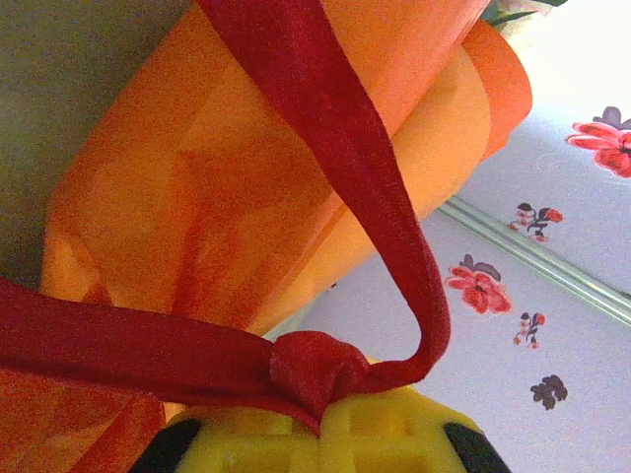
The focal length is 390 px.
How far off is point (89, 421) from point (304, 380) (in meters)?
0.05

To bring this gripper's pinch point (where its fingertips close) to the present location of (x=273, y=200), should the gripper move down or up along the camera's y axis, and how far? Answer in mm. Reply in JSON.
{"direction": "up", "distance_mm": 38}

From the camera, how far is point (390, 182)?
83 millimetres

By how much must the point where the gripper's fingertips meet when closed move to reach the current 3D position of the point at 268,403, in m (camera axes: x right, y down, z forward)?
(-0.010, 0.001, -0.024)

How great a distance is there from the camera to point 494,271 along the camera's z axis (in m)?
0.68

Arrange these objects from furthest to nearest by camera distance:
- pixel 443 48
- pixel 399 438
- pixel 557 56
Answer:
1. pixel 557 56
2. pixel 443 48
3. pixel 399 438

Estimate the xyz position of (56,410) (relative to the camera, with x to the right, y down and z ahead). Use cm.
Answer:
(-5.6, 3.8, 8.3)

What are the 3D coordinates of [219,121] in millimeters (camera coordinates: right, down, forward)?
(-20, -24, 80)

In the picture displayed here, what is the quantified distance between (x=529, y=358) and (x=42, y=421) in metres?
0.71

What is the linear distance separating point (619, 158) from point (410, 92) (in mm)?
457

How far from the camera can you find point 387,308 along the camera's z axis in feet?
2.20

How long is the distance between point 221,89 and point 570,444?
0.75 meters

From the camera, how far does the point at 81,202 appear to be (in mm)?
77

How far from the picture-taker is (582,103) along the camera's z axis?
0.40 metres

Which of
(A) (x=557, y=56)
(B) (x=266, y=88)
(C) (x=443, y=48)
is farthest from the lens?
(A) (x=557, y=56)

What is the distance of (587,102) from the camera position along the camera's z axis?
40.0 cm

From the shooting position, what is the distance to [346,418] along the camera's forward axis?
6.6 centimetres

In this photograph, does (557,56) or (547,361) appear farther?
(547,361)

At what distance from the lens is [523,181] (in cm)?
55.8

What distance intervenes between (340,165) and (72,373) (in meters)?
0.06

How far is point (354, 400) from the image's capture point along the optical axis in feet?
0.23

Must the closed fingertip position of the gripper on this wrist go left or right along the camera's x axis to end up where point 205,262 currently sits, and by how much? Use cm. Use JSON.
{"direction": "left", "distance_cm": 2.6}

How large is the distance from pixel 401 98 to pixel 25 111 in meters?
0.09

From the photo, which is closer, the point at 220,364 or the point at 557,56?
the point at 220,364

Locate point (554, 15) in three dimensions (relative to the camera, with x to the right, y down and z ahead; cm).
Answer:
(21.8, -20.1, 35.0)

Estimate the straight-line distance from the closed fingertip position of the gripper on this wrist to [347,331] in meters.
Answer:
0.58

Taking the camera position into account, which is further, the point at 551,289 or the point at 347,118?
the point at 551,289
